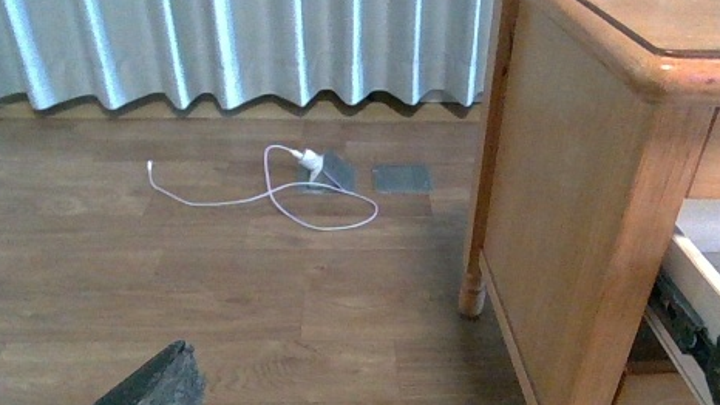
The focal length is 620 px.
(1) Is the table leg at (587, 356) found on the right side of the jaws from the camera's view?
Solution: yes
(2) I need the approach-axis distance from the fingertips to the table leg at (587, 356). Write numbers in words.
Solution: twenty-eight centimetres
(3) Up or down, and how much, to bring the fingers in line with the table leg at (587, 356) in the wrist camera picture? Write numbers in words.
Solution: down: twenty-four centimetres
